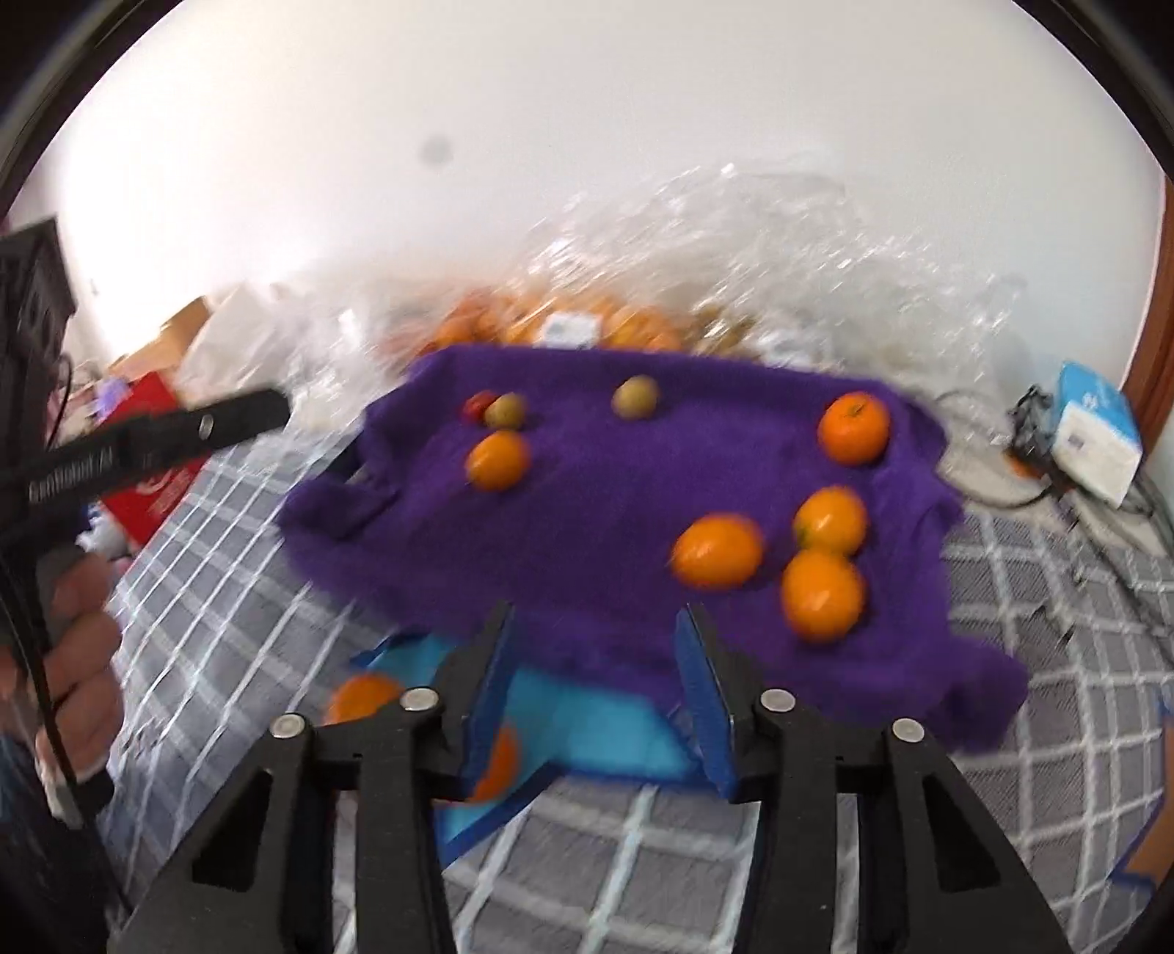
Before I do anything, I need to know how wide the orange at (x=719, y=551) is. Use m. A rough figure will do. 0.04 meters
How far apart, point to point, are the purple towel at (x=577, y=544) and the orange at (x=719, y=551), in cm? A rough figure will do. 7 centimeters
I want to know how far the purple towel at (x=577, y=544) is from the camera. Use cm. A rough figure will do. 22 centimeters
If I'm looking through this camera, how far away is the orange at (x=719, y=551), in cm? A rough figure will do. 18 centimeters
